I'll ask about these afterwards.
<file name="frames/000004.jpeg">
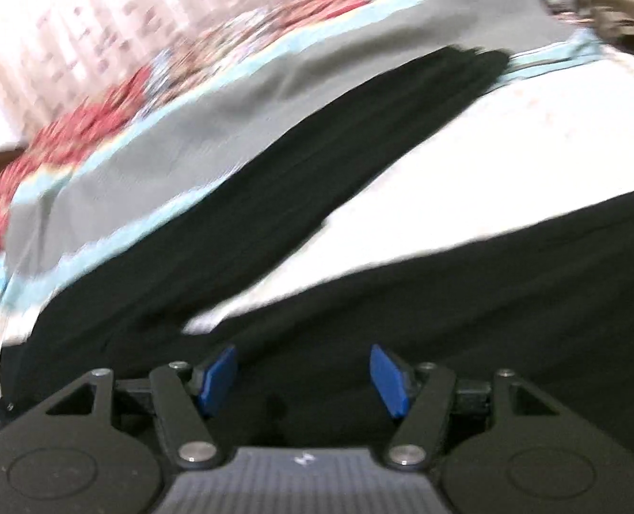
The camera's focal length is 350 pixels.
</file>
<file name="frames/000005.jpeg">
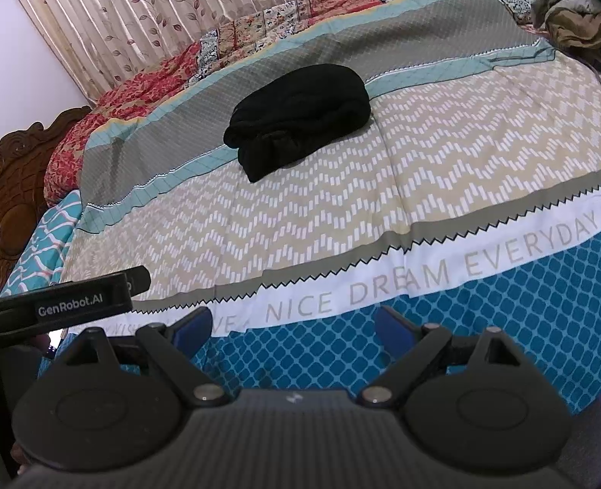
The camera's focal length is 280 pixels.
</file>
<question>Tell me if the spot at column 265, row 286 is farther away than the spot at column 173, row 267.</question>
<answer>No.</answer>
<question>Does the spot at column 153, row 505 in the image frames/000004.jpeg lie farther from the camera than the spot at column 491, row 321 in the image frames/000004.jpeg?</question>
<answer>No.</answer>
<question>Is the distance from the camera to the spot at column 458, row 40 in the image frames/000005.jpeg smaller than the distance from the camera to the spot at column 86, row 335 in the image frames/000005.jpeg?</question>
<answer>No.</answer>
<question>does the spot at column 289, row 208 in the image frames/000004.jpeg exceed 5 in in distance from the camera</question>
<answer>Yes.</answer>
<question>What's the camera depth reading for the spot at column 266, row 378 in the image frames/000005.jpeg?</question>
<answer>8.1 in or so.</answer>
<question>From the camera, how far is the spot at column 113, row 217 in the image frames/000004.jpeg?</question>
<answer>23.3 in from the camera.</answer>
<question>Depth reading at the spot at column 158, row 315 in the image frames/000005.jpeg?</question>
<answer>Its depth is about 12.2 in.</answer>
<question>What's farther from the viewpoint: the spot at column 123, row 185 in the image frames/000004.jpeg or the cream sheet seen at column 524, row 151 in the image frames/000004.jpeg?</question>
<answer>The spot at column 123, row 185 in the image frames/000004.jpeg lies farther out.</answer>
